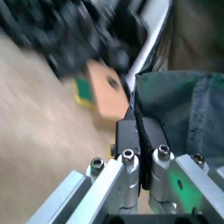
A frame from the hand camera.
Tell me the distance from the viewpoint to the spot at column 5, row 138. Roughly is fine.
40 centimetres
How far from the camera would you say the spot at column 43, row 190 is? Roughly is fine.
39 centimetres
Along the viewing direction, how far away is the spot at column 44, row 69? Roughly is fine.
61 centimetres
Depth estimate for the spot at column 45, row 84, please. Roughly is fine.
58 centimetres
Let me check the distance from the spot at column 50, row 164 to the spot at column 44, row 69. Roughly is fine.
31 centimetres
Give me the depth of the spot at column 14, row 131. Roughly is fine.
42 centimetres
